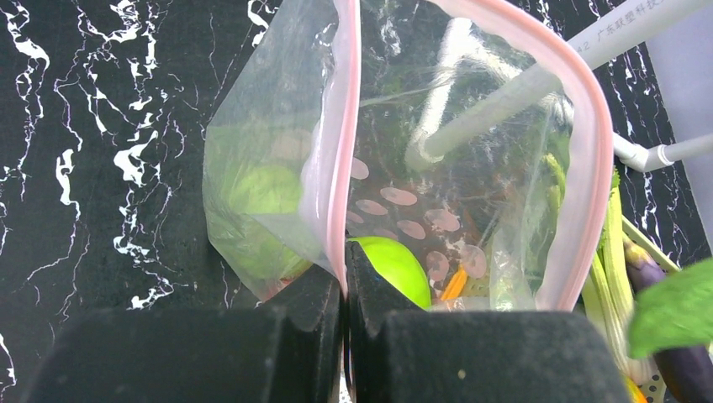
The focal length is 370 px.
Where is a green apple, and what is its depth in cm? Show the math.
Pixel: (394, 262)
Opposite edges: (369, 236), (431, 298)
Span in the image = sqrt((431 - 369)^2 + (298 - 236)^2) = 88 px
Physical span: about 4.0 cm
Distance from the camera = focal length * physical span / span in the image = 370 * 4.0 / 88 = 16.8 cm
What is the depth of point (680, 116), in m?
0.66
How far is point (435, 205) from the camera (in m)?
0.17
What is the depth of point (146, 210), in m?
0.34
